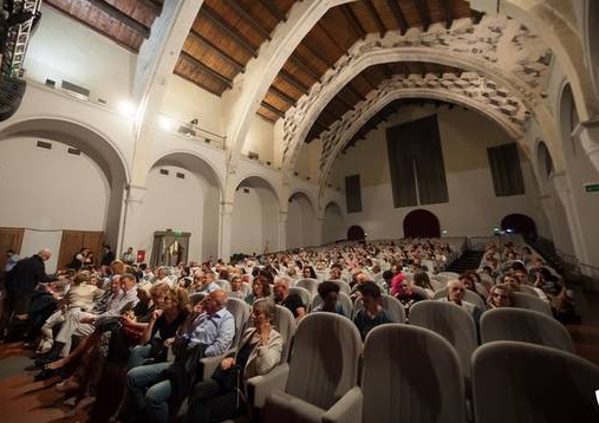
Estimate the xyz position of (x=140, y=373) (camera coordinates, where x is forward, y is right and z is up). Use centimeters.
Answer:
(207, -125, -125)

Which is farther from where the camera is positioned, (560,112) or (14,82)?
(560,112)

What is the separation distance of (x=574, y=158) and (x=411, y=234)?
11696 millimetres

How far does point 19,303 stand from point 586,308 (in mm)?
9596

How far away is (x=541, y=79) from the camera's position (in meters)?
7.66

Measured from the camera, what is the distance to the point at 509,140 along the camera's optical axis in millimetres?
16040

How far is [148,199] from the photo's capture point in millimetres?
9895

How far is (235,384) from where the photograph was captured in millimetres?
2051

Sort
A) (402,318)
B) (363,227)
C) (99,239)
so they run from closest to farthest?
(402,318), (99,239), (363,227)

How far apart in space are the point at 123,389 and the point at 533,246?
1517cm

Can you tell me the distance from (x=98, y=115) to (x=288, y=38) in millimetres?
6722

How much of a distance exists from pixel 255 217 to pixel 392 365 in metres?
13.2

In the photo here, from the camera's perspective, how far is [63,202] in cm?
774

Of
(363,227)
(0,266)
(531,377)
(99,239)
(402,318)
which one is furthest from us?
(363,227)

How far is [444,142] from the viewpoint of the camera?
58.8 feet

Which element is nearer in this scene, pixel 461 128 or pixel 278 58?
pixel 278 58

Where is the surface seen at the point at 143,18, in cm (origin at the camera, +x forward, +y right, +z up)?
(801, -507, 627)

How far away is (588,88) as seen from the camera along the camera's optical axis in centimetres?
446

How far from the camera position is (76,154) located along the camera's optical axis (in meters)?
7.96

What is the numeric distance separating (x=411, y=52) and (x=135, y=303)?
12095mm

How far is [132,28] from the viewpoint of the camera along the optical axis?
318 inches

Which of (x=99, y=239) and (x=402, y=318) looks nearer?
(x=402, y=318)

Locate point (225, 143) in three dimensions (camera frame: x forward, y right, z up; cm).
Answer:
(1117, -324, 294)
